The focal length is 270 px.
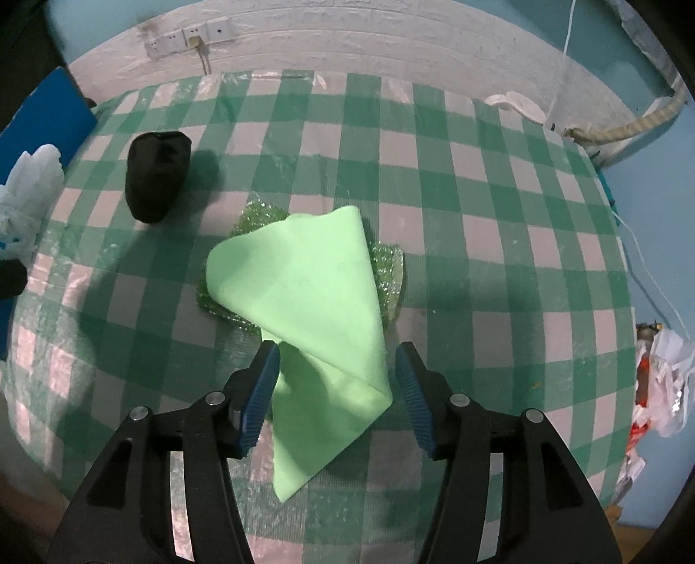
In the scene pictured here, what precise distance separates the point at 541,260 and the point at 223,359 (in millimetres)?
227

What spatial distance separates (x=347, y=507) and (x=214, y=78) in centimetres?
35.6

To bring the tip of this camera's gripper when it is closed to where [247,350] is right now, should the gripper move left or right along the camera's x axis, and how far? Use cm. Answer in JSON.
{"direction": "left", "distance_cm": 5.0}

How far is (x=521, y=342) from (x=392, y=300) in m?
0.09

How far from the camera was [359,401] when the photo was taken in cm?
11.5

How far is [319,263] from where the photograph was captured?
136 millimetres

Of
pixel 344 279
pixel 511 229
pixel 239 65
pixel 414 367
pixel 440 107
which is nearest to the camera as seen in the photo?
pixel 414 367

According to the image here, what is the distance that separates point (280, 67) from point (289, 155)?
691 mm

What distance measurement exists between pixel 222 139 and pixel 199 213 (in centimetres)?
7.1

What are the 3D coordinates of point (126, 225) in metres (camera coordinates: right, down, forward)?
(-0.161, -0.043, 0.157)

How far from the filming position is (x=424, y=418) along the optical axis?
0.07m

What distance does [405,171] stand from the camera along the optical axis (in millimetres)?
180

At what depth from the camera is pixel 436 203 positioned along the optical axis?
17.4cm

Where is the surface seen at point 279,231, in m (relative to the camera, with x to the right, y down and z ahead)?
(-0.032, -0.027, 0.145)

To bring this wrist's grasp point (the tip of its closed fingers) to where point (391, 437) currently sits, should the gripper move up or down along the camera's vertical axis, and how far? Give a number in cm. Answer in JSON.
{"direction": "down", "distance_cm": 4.7}

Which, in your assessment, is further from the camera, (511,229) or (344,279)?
(511,229)

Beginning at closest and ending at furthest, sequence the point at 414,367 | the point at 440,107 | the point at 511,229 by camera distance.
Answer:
the point at 414,367, the point at 511,229, the point at 440,107

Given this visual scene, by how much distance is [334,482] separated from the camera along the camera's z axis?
111 mm

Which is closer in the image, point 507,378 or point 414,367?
point 414,367

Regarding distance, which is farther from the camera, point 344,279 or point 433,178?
point 433,178

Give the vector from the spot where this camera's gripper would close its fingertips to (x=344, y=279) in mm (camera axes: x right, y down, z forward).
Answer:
(3, -37, 3)

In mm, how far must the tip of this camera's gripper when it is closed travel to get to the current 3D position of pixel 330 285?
35

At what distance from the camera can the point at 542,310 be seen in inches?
5.81

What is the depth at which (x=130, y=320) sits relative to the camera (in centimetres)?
13.7

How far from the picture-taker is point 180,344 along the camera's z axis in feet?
0.45

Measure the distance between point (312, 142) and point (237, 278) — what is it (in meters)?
0.12

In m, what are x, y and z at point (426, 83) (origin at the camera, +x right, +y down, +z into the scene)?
(0.256, -0.562, 0.580)
